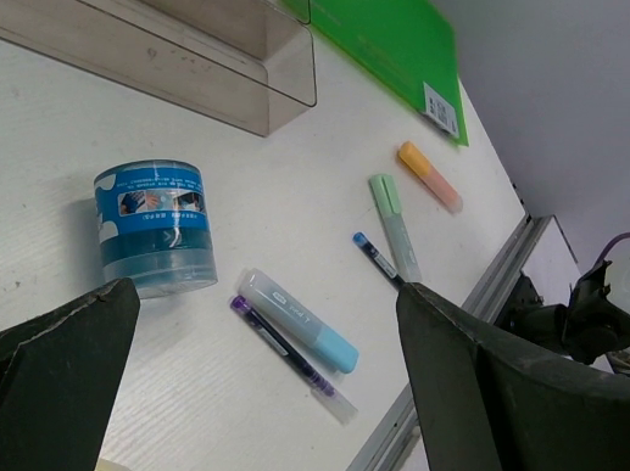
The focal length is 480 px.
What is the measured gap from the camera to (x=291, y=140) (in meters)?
0.437

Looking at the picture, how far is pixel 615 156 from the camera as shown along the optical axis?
73.4 centimetres

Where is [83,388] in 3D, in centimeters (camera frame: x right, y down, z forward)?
(-5.5, 3.7, 11.0)

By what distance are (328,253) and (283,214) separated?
58 mm

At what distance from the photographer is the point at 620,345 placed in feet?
1.707

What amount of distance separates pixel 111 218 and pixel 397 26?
0.506m

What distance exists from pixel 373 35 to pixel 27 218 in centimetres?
45.2

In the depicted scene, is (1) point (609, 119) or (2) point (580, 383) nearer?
(2) point (580, 383)

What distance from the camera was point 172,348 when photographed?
30.4 centimetres

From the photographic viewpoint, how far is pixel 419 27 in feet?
2.218

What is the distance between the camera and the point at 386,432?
42.3cm

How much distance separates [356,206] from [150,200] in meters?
0.256

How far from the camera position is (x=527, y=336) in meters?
0.589

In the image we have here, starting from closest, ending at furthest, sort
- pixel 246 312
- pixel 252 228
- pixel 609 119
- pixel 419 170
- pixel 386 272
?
pixel 246 312, pixel 252 228, pixel 386 272, pixel 419 170, pixel 609 119

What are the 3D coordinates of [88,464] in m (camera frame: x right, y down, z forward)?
(-0.056, 0.057, 0.113)

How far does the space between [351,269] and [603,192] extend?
0.531 meters

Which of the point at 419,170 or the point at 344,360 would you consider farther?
the point at 419,170

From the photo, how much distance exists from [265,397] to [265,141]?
211mm

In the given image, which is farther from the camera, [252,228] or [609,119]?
[609,119]

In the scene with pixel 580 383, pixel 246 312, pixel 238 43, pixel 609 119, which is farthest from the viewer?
pixel 609 119

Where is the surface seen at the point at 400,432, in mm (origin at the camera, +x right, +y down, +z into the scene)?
(77, 178, 436)

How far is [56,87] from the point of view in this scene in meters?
0.297

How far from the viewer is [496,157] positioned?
0.742 m
